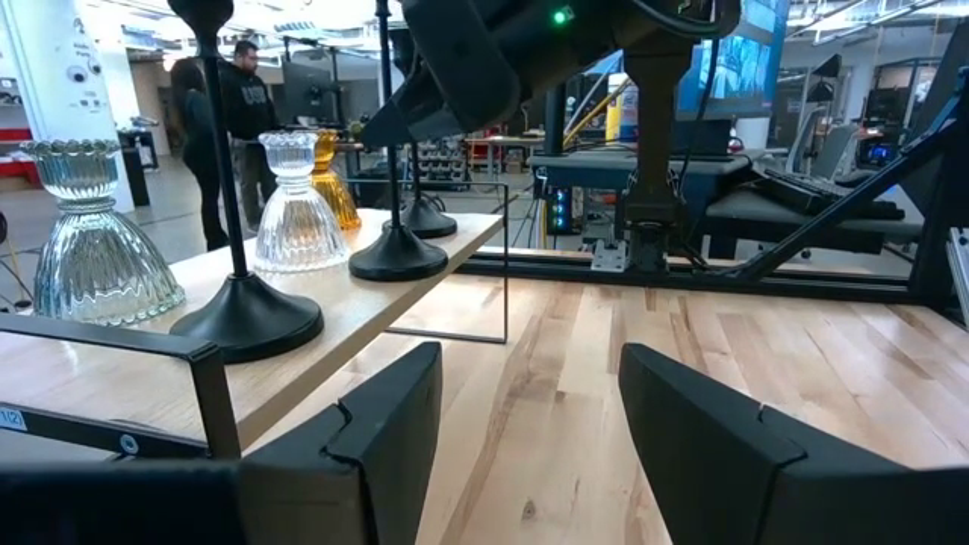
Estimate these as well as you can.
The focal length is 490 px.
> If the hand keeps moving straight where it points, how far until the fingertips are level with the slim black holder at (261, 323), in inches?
The forward offset of the slim black holder at (261, 323) from the gripper's fingertips along the gripper's pointing direction is 4.8 in.
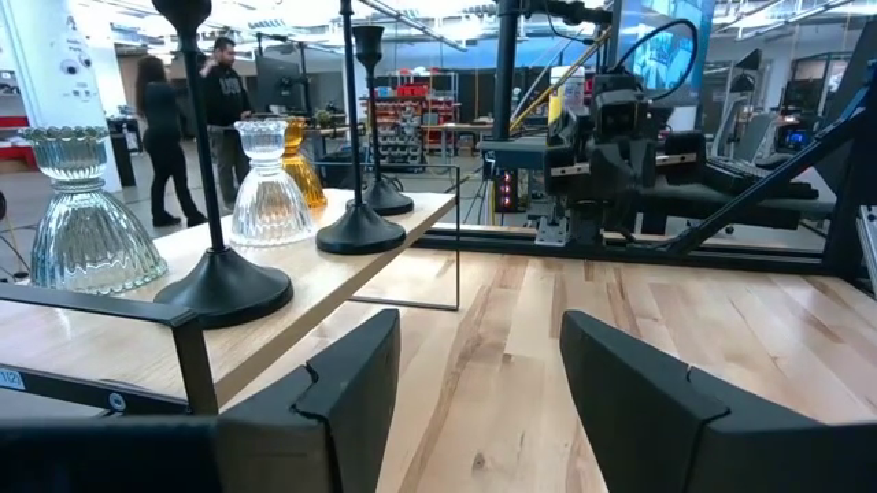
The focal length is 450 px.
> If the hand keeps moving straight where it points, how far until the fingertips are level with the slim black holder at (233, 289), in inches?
The forward offset of the slim black holder at (233, 289) from the gripper's fingertips along the gripper's pointing direction is 4.9 in.
